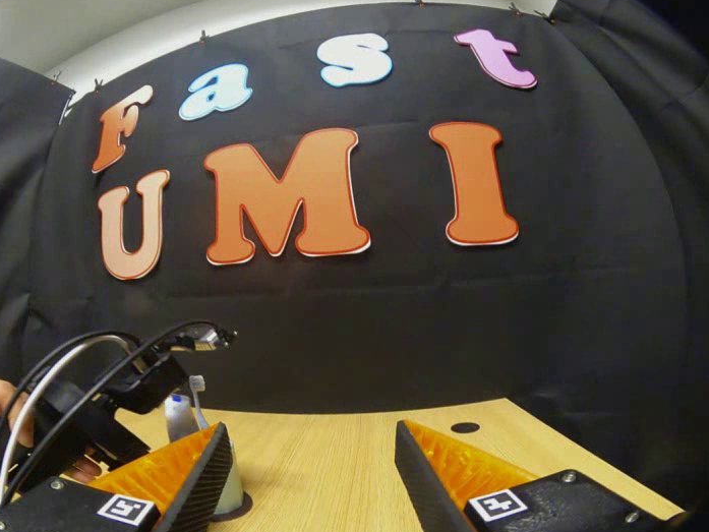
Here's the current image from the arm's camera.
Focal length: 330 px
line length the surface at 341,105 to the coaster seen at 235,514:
81.7 cm
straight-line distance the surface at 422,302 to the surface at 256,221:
37.2 cm
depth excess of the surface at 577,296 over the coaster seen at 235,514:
29.8 cm
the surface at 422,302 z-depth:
59.2 cm
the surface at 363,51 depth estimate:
64.0 cm
